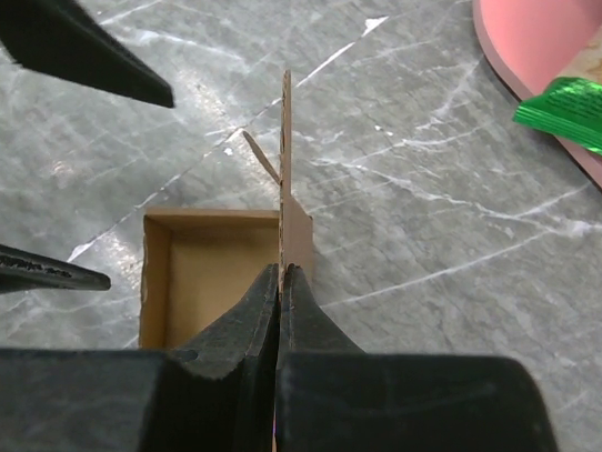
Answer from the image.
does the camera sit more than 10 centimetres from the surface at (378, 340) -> Yep
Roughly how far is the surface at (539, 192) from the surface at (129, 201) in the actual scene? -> 32.5 centimetres
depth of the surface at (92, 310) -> 33.3 centimetres
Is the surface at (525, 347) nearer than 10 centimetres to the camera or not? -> Nope
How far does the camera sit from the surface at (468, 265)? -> 33.9 centimetres
